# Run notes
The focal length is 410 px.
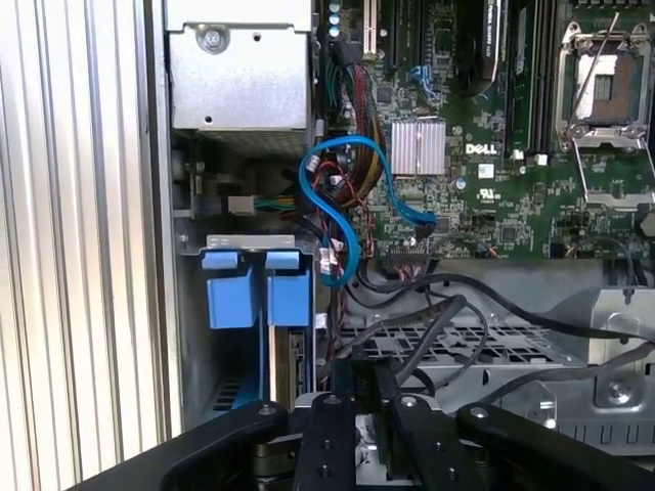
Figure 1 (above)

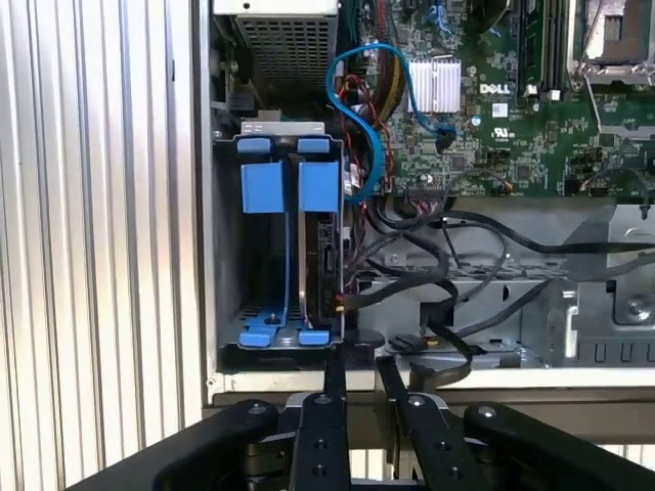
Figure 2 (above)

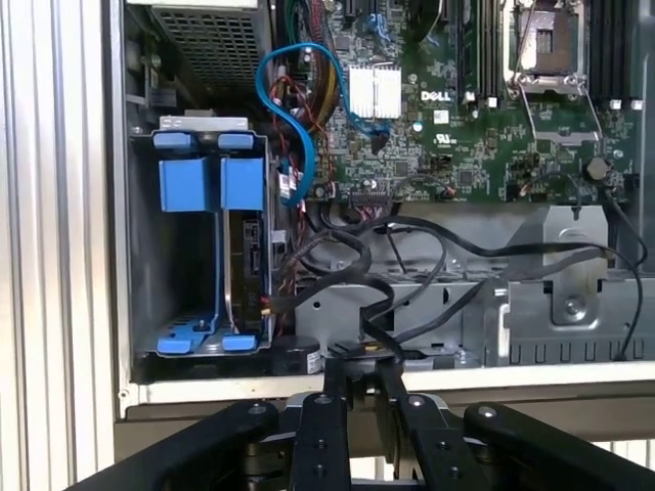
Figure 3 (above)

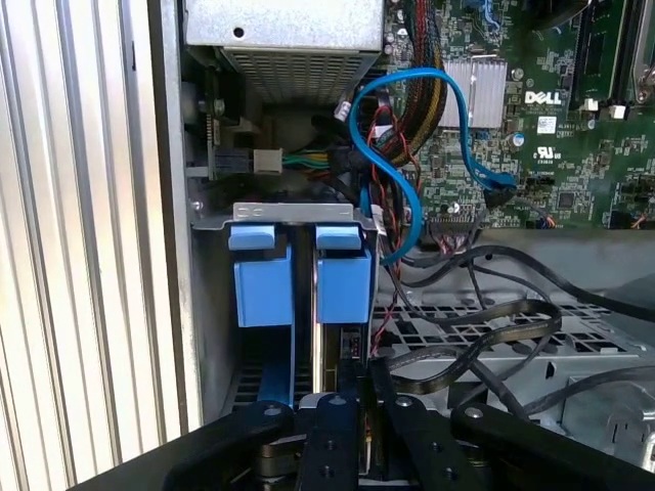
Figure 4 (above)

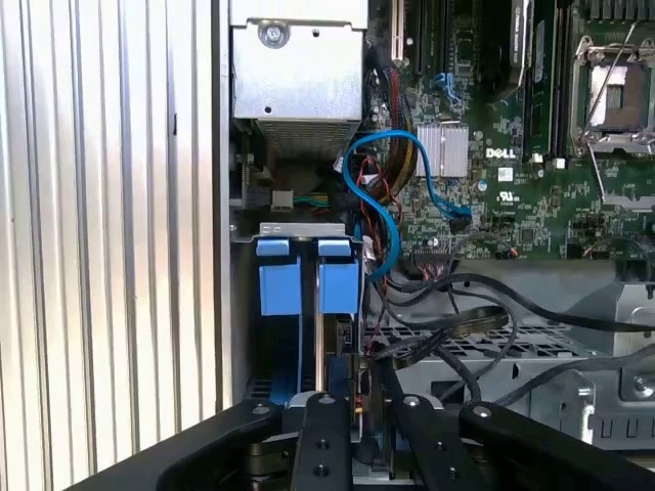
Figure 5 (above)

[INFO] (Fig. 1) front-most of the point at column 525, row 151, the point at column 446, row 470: the point at column 446, row 470
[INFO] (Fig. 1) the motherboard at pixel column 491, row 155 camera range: 34 centimetres
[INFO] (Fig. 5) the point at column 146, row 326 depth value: 36 centimetres
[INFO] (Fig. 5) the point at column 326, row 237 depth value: 21 centimetres
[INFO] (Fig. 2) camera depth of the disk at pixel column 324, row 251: 23 centimetres
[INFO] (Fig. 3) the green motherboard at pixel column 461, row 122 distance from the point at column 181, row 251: 26 centimetres
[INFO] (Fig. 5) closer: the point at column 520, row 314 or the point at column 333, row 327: the point at column 333, row 327
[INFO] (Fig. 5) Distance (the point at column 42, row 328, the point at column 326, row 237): 30 centimetres
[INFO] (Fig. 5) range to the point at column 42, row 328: 35 centimetres
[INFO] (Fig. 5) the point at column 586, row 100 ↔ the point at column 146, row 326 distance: 44 centimetres
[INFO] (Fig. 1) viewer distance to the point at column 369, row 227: 34 centimetres
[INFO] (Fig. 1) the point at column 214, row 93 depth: 19 centimetres
